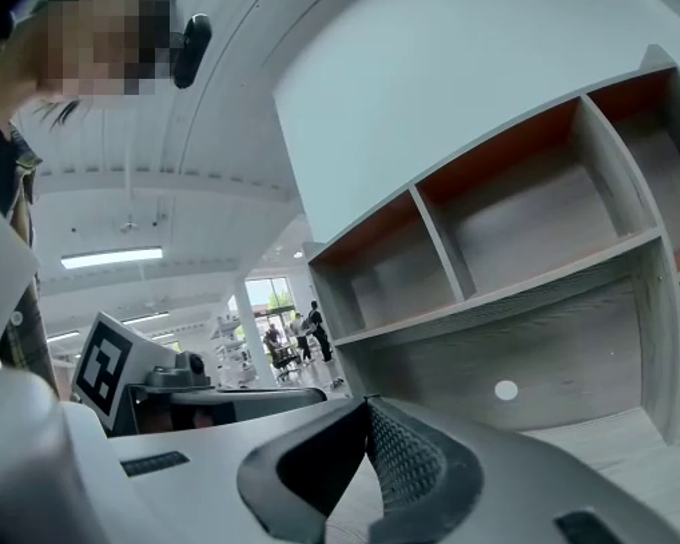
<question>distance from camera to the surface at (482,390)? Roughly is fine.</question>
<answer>Approximately 33 centimetres.</answer>
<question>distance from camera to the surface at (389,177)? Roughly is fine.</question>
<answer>Approximately 49 centimetres.</answer>
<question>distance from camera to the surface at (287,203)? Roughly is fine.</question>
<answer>Approximately 258 centimetres.</answer>
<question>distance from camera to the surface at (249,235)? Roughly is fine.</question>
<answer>Approximately 315 centimetres.</answer>
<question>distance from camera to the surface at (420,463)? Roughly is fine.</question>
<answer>Approximately 5 centimetres.</answer>
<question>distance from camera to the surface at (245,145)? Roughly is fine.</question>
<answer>Approximately 176 centimetres.</answer>
